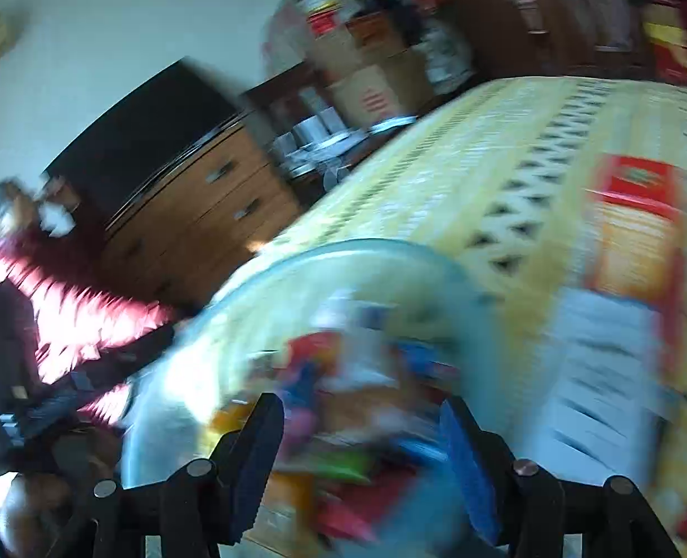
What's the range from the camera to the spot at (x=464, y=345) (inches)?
8.0
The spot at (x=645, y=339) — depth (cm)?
13.0
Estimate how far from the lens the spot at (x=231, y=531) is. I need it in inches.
2.3
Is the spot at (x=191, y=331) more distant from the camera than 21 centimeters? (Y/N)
Y
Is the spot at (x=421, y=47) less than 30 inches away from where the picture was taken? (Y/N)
N
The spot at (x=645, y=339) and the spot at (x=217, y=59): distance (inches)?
72.2
